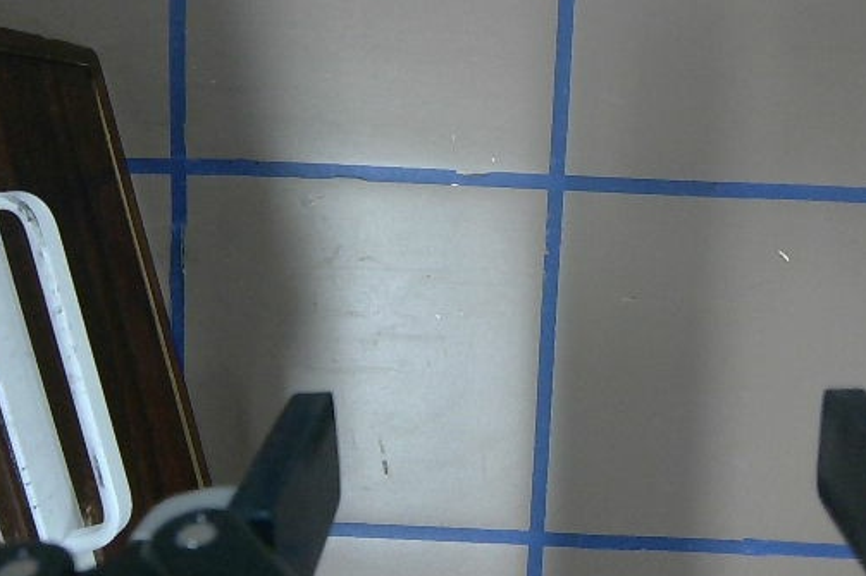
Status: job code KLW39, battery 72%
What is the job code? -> KLW39
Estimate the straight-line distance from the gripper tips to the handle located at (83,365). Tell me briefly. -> 0.278 m in a straight line.
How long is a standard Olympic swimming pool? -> A standard Olympic swimming pool is 50 metres long.
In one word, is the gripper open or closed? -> Open
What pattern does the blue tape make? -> a grid of squares
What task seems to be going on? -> A gripper is held open over a taped surface beside a dark wooden object, but the exact task isn't clear.
